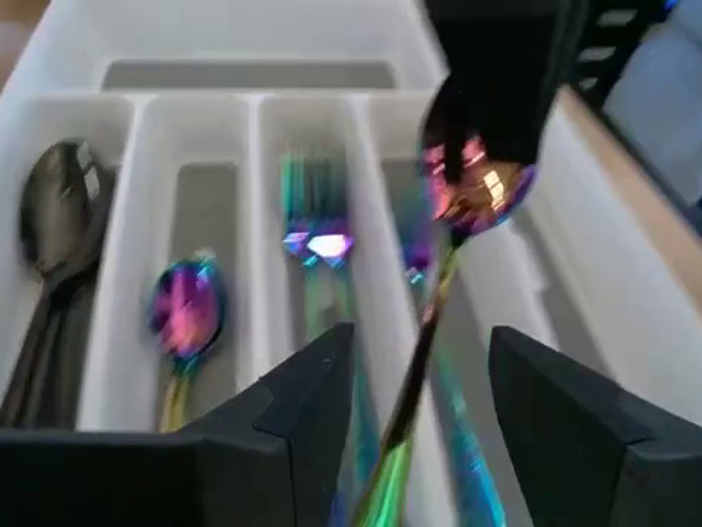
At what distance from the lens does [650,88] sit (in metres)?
2.149

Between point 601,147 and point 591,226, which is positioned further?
point 601,147

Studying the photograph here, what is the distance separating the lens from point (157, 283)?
221 mm

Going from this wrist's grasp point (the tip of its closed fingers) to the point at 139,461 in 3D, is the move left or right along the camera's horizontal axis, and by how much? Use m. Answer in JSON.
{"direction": "left", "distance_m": 0.031}

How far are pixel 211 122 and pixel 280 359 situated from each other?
0.491 ft

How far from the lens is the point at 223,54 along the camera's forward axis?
37.1 cm

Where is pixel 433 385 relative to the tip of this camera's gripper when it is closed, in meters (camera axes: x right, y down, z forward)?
(0.023, 0.036, 0.106)

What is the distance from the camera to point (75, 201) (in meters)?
0.231

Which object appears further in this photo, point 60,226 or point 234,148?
point 234,148

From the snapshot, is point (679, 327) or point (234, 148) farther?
point (234, 148)

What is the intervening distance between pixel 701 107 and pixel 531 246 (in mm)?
2462

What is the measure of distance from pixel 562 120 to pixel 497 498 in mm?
210

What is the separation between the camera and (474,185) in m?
0.120

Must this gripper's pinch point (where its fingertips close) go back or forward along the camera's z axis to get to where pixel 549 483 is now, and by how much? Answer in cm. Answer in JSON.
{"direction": "back", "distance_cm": 3.8}

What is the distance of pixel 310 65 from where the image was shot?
1.249 ft

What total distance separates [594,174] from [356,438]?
18.4 cm

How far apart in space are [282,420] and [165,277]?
172 mm

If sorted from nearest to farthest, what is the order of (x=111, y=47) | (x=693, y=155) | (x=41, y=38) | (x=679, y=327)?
1. (x=679, y=327)
2. (x=41, y=38)
3. (x=111, y=47)
4. (x=693, y=155)

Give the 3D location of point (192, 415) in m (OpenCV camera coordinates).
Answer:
(-0.066, 0.063, 0.200)

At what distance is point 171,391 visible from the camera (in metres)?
0.202

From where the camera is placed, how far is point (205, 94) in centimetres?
27.0

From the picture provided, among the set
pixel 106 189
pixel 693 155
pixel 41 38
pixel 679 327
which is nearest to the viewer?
pixel 679 327

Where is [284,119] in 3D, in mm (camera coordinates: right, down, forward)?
(-39, -85, 282)

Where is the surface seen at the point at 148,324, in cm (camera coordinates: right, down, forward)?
(-9.1, 2.7, 21.7)

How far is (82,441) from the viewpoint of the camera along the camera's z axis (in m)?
0.037

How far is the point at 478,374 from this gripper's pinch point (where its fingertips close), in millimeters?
126
